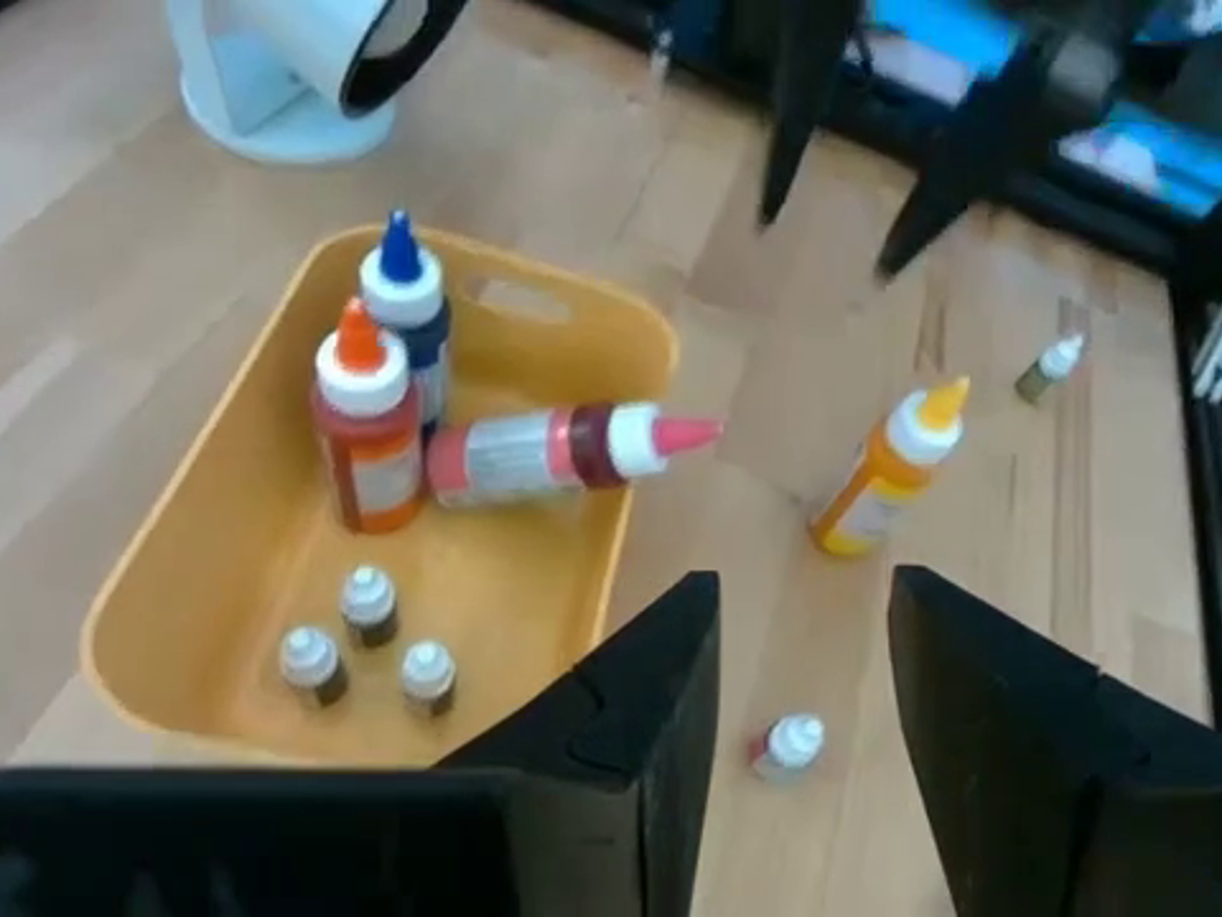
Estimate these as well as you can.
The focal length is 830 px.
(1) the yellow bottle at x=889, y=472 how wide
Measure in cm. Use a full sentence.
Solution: In reality, the yellow bottle at x=889, y=472 is 3.2 cm wide.
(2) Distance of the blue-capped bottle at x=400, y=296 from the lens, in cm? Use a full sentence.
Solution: In camera coordinates, the blue-capped bottle at x=400, y=296 has a depth of 28.7 cm.
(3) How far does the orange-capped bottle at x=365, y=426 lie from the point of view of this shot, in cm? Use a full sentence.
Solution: The z-distance from the camera to the orange-capped bottle at x=365, y=426 is 27.5 cm.
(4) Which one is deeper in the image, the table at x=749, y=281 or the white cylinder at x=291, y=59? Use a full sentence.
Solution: Measured from the camera, the farther of the white cylinder at x=291, y=59 and the table at x=749, y=281 is the table.
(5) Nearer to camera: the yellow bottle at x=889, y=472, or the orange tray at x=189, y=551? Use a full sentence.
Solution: In this photo, of the yellow bottle at x=889, y=472 and the orange tray at x=189, y=551, the one closer to the camera is the orange tray.
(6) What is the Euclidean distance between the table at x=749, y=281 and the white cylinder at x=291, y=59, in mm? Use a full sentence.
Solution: The actual distance between the table at x=749, y=281 and the white cylinder at x=291, y=59 is close to 252 mm.
